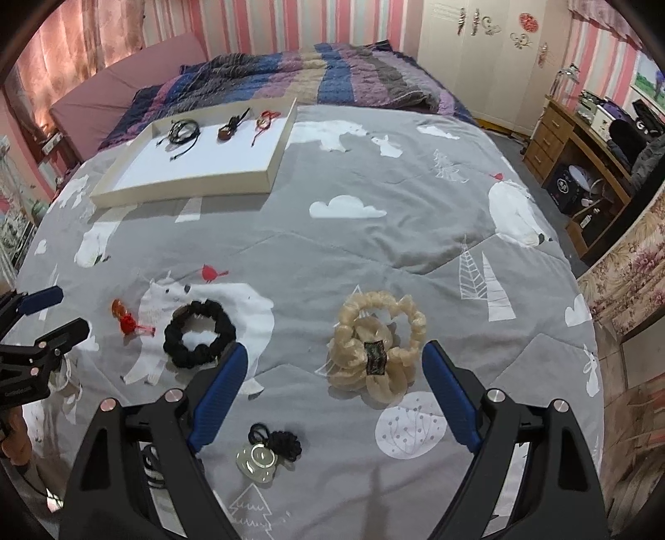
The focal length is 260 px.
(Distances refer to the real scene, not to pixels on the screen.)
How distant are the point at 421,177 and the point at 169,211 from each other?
0.330 metres

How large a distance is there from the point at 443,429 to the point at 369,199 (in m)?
0.244

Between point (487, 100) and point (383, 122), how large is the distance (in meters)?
2.453

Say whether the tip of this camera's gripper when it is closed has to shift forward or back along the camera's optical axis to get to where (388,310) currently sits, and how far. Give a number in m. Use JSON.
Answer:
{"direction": "forward", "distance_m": 0.064}

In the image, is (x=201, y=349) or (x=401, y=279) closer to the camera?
(x=201, y=349)

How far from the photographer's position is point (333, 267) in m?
0.235

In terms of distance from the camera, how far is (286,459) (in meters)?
0.149

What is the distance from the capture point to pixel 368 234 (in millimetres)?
256

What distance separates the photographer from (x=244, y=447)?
150mm

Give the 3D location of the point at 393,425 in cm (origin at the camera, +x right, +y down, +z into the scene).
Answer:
(4.5, 11.5, 16.4)

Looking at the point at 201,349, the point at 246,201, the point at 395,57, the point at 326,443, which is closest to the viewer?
the point at 326,443

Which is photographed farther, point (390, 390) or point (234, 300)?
point (234, 300)

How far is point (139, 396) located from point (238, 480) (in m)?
0.116

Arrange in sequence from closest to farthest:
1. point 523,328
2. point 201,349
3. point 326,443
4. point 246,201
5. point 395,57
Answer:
1. point 326,443
2. point 201,349
3. point 523,328
4. point 246,201
5. point 395,57

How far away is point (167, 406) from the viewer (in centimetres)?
6.3

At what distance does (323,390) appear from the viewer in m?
0.180

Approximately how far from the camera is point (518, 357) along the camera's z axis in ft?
0.613

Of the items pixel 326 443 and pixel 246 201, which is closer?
pixel 326 443

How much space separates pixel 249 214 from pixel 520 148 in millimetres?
2882

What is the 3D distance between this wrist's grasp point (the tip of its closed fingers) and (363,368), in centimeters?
5.9

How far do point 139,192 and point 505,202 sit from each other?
0.510 metres

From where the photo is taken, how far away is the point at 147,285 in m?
0.219

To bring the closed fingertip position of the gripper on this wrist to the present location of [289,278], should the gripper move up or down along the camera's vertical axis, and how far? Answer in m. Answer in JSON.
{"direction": "up", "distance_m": 0.032}

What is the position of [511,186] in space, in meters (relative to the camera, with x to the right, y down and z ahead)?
(0.278, -0.135, 0.311)

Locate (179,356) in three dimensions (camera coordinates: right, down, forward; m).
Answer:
(-0.125, 0.068, 0.173)

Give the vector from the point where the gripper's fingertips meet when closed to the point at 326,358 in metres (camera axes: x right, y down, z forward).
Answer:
(-0.007, 0.031, 0.064)

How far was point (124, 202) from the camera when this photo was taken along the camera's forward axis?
0.281 meters
